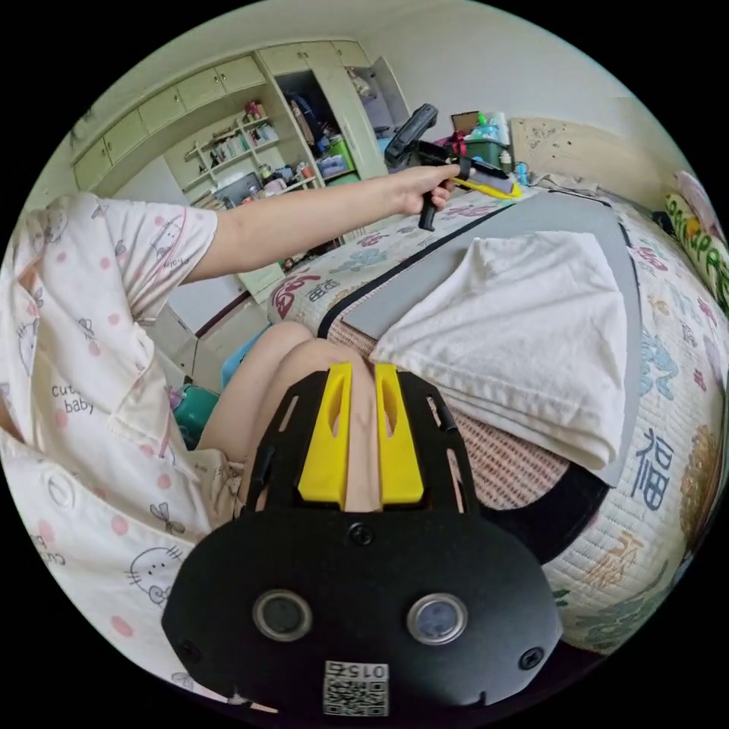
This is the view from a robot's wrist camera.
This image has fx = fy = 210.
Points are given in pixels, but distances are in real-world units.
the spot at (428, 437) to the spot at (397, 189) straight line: 31 cm
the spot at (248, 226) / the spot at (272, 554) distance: 29 cm
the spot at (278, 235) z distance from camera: 21 cm
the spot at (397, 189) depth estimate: 23 cm
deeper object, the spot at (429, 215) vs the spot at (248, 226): the spot at (429, 215)
